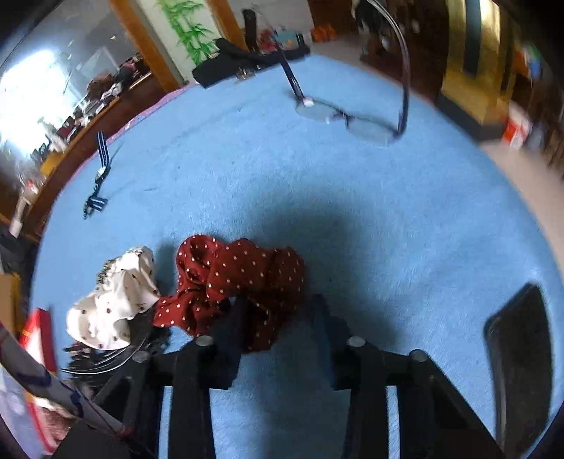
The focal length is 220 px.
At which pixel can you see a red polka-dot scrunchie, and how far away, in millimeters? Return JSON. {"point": [236, 272], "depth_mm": 116}
